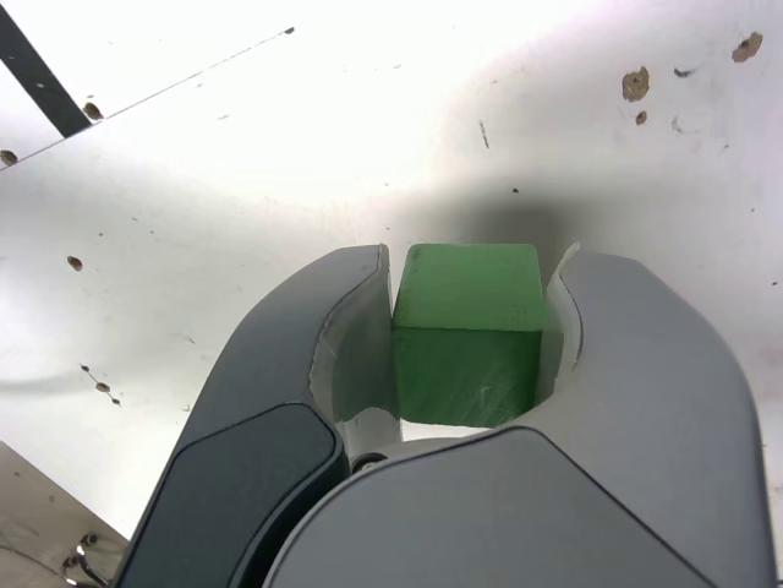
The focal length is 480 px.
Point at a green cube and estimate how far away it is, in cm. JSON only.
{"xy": [469, 311], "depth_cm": 12.2}
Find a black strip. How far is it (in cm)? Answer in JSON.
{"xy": [20, 55], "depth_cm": 22.3}
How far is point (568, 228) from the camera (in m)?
0.239
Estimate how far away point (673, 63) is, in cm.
19.1
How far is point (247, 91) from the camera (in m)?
0.219
